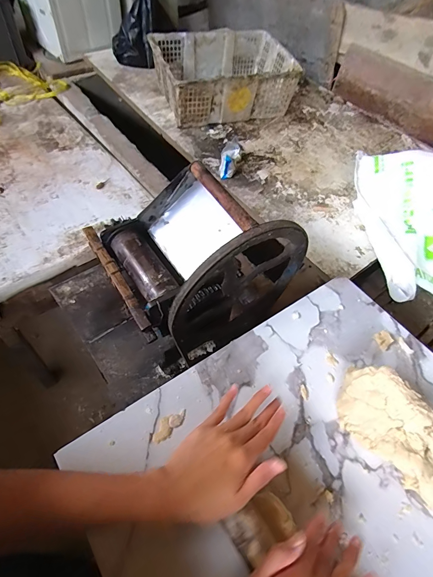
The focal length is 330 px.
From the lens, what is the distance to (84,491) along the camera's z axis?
293 mm

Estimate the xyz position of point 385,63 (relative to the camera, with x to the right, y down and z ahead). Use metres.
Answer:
(0.629, -0.837, 1.225)

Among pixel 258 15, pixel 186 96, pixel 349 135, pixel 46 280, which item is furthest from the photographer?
pixel 258 15

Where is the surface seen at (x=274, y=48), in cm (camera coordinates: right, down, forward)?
(22.1, -90.5, 124.6)

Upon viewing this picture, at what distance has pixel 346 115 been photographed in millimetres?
1305

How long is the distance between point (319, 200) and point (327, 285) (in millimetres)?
533

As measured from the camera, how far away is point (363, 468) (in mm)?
390

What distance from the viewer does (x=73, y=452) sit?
0.379m

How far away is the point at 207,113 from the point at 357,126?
0.586m

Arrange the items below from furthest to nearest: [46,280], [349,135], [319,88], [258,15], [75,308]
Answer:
[258,15], [319,88], [349,135], [46,280], [75,308]

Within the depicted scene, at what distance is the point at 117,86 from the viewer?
1.240 m

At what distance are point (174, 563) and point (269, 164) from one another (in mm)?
1044

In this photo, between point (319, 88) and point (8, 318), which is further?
point (319, 88)

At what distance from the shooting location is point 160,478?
31.7 centimetres

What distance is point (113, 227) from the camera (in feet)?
1.842

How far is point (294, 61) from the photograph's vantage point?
46.19 inches

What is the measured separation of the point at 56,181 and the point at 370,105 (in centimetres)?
124.0

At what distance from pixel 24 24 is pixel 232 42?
1.004 meters

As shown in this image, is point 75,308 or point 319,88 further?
point 319,88

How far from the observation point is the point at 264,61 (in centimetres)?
132.9

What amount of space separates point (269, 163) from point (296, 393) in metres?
0.858

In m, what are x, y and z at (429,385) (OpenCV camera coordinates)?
(0.295, 0.135, 0.457)
